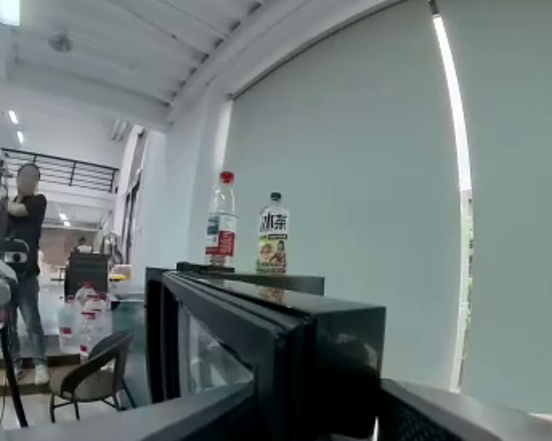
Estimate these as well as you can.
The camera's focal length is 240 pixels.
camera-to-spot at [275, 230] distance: 25.9 inches.
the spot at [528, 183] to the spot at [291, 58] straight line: 67.2 inches.
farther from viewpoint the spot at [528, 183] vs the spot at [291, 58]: The spot at [291, 58].
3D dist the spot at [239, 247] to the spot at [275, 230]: 43.5 inches.
